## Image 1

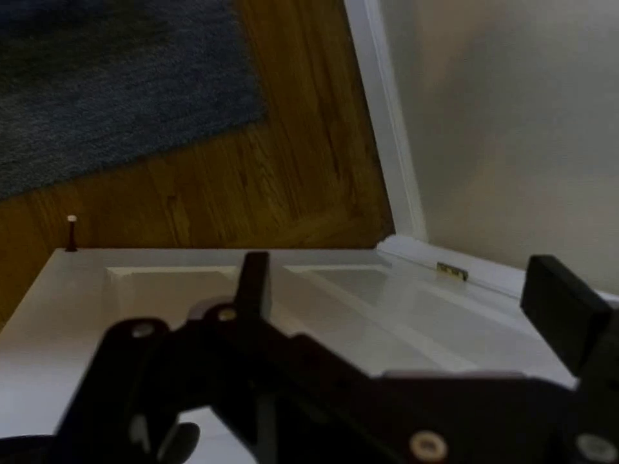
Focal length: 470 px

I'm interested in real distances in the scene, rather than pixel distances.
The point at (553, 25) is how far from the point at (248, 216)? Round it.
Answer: Around 78 centimeters.
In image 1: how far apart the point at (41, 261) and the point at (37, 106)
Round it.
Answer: Around 34 centimeters.
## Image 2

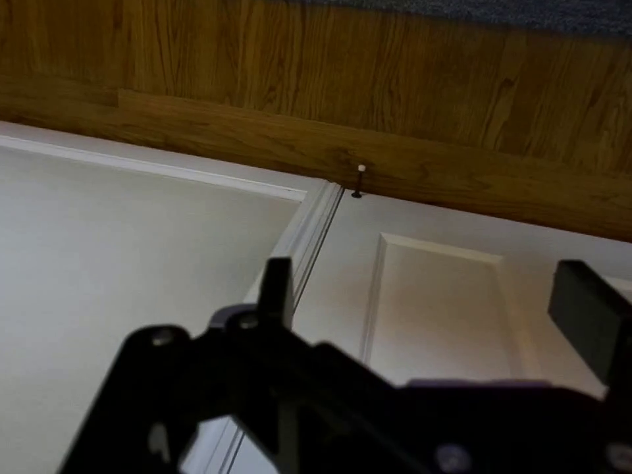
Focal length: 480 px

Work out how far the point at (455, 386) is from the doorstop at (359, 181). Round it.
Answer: Around 110 centimeters.
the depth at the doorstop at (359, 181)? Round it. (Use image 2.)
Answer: Around 118 centimeters.
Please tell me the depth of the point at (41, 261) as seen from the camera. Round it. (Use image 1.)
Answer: Around 107 centimeters.
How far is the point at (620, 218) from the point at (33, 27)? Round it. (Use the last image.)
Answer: Around 148 centimeters.
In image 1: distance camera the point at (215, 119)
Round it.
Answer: Around 113 centimeters.
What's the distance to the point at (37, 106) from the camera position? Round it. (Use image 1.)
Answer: Around 99 centimeters.
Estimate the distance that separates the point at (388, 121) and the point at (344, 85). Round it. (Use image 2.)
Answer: Around 13 centimeters.
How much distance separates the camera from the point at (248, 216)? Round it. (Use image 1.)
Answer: Around 123 centimeters.
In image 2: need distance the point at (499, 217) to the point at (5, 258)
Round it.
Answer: Around 102 centimeters.
